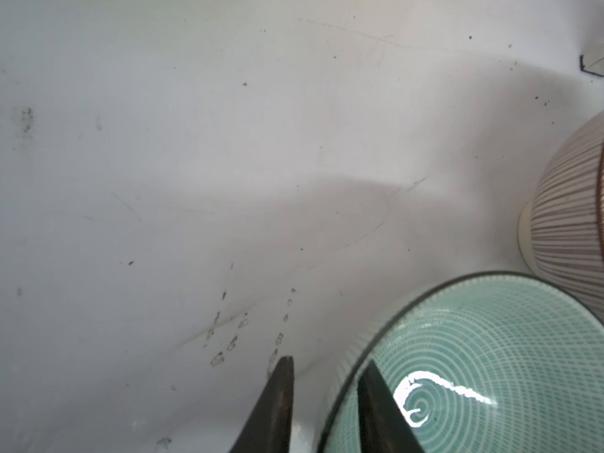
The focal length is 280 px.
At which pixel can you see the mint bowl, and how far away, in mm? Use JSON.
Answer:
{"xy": [511, 383], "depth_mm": 115}

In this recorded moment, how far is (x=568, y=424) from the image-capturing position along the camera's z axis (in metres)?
0.10

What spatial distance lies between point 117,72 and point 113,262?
0.07 meters

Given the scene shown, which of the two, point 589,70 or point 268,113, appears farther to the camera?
point 589,70

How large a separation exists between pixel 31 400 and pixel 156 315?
4.7cm

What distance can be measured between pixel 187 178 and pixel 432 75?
135 mm

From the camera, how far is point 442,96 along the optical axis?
0.14 m

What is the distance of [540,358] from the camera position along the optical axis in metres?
0.11

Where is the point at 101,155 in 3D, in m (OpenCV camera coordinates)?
(-0.080, -0.027, 0.119)

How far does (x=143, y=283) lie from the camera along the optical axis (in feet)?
0.39

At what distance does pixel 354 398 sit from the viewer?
105 millimetres

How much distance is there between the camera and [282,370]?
0.09 m

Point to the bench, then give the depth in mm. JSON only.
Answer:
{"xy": [149, 191], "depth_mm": 120}

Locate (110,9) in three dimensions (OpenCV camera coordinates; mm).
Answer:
(-81, -87, 123)

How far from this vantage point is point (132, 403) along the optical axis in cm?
11.5

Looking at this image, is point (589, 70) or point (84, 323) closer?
point (84, 323)

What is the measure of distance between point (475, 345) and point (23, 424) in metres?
0.17

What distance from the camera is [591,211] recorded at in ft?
0.30

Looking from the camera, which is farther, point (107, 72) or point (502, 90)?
point (502, 90)
